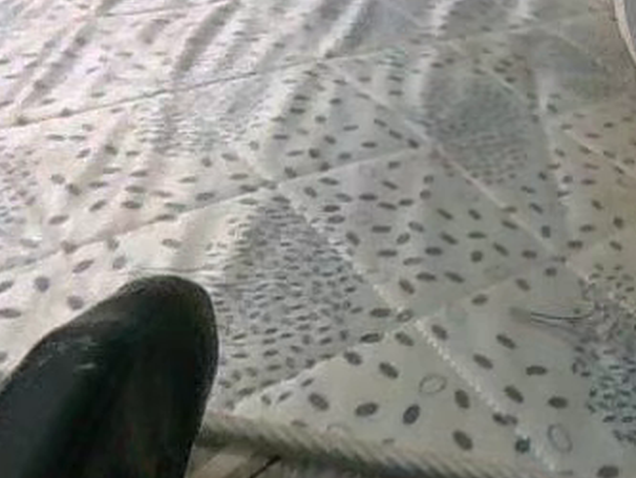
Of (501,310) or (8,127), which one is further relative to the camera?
(8,127)

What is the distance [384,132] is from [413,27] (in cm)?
14.3

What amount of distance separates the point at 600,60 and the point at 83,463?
0.53m

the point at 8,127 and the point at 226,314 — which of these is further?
the point at 8,127

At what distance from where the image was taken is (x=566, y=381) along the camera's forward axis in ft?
0.95

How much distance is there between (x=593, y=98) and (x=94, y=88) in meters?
0.30

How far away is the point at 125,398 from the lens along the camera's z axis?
0.245 ft

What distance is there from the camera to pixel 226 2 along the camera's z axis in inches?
20.91

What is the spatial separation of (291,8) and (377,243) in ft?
0.81

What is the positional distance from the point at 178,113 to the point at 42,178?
0.08 meters

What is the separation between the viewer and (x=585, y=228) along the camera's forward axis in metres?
0.37

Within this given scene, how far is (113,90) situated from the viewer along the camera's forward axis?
16.88 inches

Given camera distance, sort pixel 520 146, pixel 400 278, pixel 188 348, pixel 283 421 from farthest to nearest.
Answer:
1. pixel 520 146
2. pixel 400 278
3. pixel 283 421
4. pixel 188 348

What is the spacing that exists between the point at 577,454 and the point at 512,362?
0.04 m

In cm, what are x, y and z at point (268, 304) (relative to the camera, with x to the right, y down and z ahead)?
(-1.9, 2.6, 30.8)

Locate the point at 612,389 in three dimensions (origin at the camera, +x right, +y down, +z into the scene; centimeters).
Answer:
(11.4, 5.8, 29.0)

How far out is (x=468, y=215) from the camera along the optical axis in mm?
369

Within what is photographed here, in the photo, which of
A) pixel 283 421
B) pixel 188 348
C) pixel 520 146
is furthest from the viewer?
pixel 520 146

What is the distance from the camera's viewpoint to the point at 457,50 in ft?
1.68

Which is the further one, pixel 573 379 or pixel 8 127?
pixel 8 127

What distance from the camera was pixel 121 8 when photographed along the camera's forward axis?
511 millimetres

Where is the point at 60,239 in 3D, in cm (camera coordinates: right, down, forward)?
(-10.3, 0.1, 33.1)

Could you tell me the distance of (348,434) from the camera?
262mm
